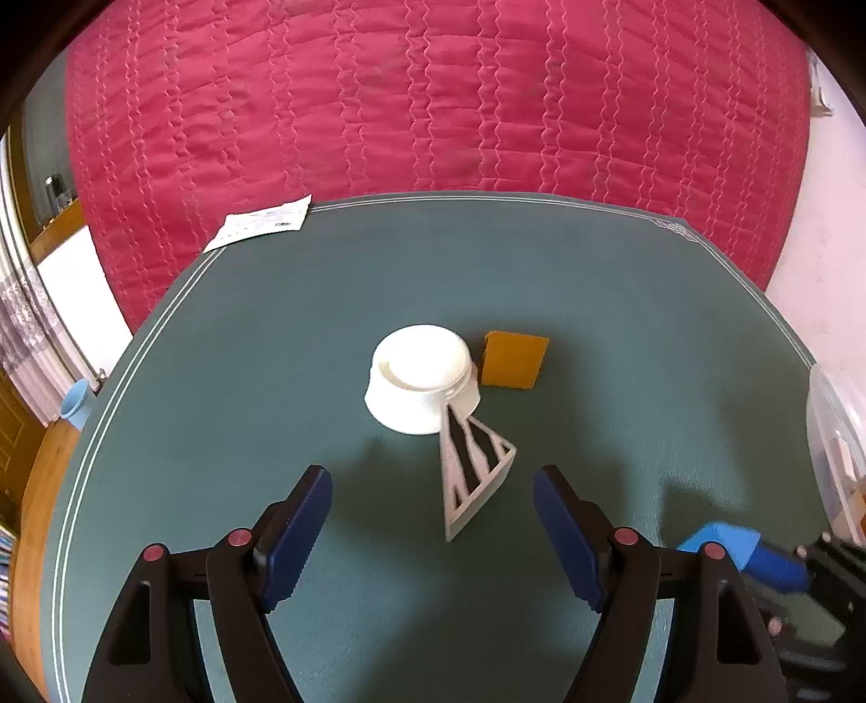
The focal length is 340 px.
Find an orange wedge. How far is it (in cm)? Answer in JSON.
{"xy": [514, 360], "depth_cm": 17.0}
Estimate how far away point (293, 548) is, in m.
0.075
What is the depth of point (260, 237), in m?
0.353
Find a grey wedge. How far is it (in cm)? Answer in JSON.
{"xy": [474, 471], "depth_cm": 12.3}
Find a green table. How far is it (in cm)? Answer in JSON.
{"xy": [271, 336], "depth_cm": 22.5}
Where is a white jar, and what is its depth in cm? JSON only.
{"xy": [422, 387], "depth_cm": 15.8}
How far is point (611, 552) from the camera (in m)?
0.066
